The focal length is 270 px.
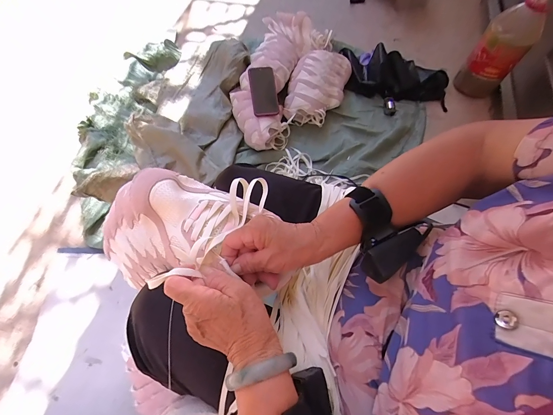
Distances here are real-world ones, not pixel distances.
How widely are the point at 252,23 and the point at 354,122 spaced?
0.76m

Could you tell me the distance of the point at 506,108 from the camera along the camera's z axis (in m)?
1.02

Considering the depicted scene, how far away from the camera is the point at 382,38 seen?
162.0 centimetres

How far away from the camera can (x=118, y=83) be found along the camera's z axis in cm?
108.4

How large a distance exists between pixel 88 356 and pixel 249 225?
26.58 inches

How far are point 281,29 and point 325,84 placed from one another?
30.6 centimetres

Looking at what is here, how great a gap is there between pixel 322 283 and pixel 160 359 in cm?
21.1

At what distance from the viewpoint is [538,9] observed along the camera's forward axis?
2.709 feet

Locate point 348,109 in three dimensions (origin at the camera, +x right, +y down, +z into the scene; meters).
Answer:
(0.280, -0.380, 1.065)

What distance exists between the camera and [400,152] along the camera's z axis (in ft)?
3.15

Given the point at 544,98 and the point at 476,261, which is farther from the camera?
the point at 544,98

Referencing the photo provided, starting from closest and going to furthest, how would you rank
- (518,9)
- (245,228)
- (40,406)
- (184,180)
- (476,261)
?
1. (476,261)
2. (245,228)
3. (184,180)
4. (40,406)
5. (518,9)

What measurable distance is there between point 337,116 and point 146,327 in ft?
3.16

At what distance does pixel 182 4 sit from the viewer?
4.841 feet

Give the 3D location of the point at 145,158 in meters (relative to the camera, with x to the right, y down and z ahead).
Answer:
(-0.379, -0.142, 0.795)

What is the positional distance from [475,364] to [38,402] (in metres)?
0.88

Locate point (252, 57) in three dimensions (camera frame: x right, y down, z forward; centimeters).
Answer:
(-9.1, -55.8, 101.8)

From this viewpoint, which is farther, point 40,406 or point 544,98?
point 544,98

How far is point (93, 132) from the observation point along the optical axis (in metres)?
0.93

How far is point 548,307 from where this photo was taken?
0.573ft

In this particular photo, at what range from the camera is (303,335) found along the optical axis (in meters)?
0.32

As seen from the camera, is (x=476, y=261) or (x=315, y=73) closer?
(x=476, y=261)

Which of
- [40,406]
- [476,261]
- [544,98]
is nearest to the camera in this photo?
[476,261]
